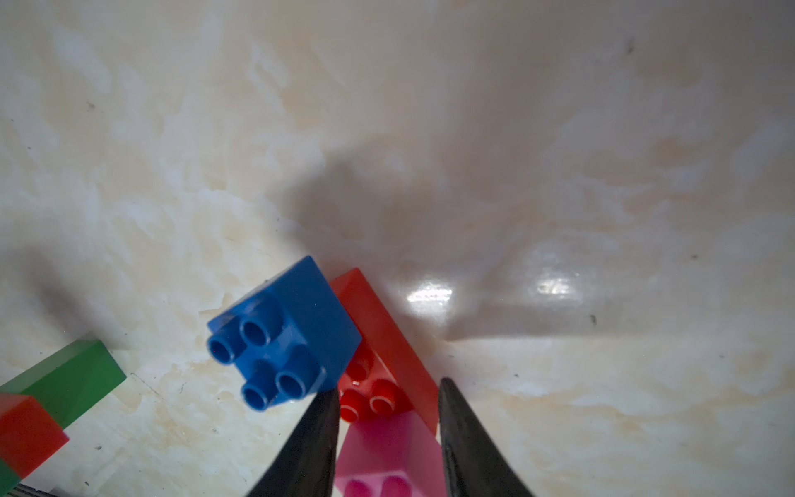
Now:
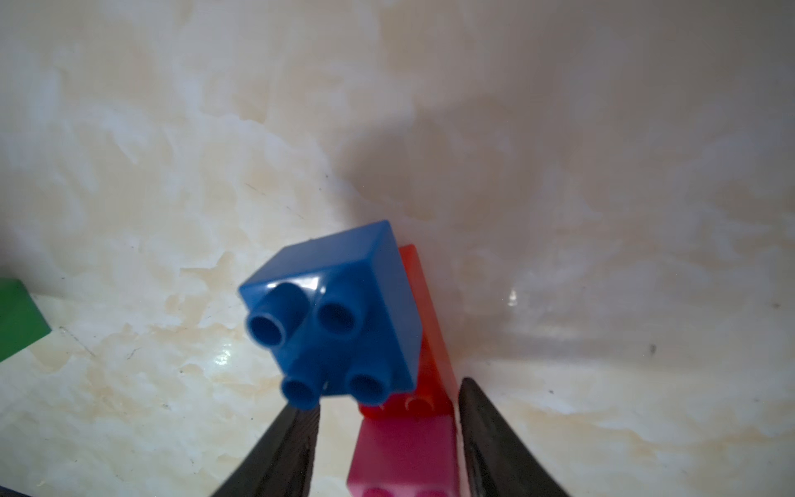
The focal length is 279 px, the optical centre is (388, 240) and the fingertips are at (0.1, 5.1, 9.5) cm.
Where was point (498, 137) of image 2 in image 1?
[392, 160]
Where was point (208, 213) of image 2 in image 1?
[207, 265]
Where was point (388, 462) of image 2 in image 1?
[360, 455]
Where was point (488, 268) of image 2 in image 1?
[420, 269]
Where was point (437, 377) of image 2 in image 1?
[391, 377]
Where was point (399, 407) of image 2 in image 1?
[368, 409]
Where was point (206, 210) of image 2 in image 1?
[205, 263]
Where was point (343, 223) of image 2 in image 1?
[299, 254]
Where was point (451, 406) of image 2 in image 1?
[410, 403]
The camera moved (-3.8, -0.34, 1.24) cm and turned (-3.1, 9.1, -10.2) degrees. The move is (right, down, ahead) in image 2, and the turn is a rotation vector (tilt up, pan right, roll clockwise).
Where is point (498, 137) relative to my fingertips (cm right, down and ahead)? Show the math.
Same point in image 1: (392, 160)
Lens distortion: small
Corrected for the turn = (392, 160) rotated by (3.1, -9.1, 10.2) degrees = (363, 141)
Parallax in x = 363 - 498 = -135 px
Pixels from centre = 363 - 388 = -25 px
Depth = (focal length * move right - pixels from centre * move ahead) / parallax = (279 * (-3.8) - (-25) * 1.24) / (-135) = (-1060.2 - (-31)) / (-135) = -1029.2 / (-135) = 7.6 cm
Right of the camera ~ 3.0 cm
Down from the camera ~ -2.6 cm
Offset = (right, down, depth) - fingertips = (3.0, -2.6, 7.6) - (0.1, 5.1, 9.5) = (2.9, -7.7, -1.9) cm
If I closed now, would that point be between the fingertips? no
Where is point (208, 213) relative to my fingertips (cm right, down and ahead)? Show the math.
Same point in image 1: (207, 265)
Lens distortion: small
Corrected for the turn = (207, 265) rotated by (3.1, -9.1, 10.2) degrees = (136, 211)
Parallax in x = 136 - 208 = -72 px
Pixels from centre = 136 - 388 = -252 px
Depth = (focal length * move right - pixels from centre * move ahead) / parallax = (279 * (-3.8) - (-252) * 1.24) / (-72) = (-1060.2 - (-312.48)) / (-72) = -747.72 / (-72) = 10.4 cm
Right of the camera = (x - centre x) * depth / focal length = (208 - 388) * 10.4 / 279 = -6.7 cm
Down from the camera = (y - centre y) * depth / focal length = (213 - 240) * 10.4 / 279 = -1.0 cm
Offset = (right, down, depth) - fingertips = (-6.7, -1.0, 10.4) - (0.1, 5.1, 9.5) = (-6.8, -6.1, 0.9) cm
If I closed now, would that point be between the fingertips? no
